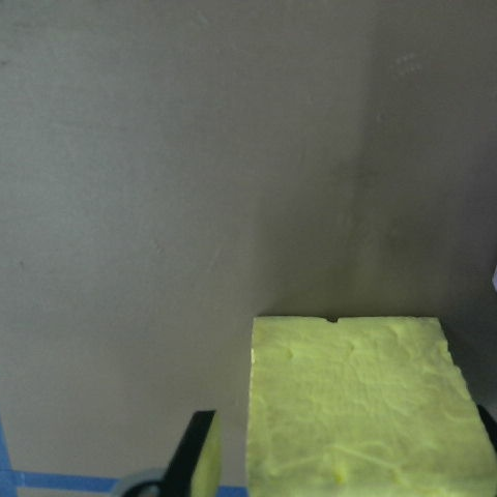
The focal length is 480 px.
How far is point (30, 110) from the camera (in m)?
0.128
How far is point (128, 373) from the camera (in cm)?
17.4
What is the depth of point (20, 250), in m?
0.148
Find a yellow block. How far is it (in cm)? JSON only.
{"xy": [363, 409], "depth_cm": 12.8}
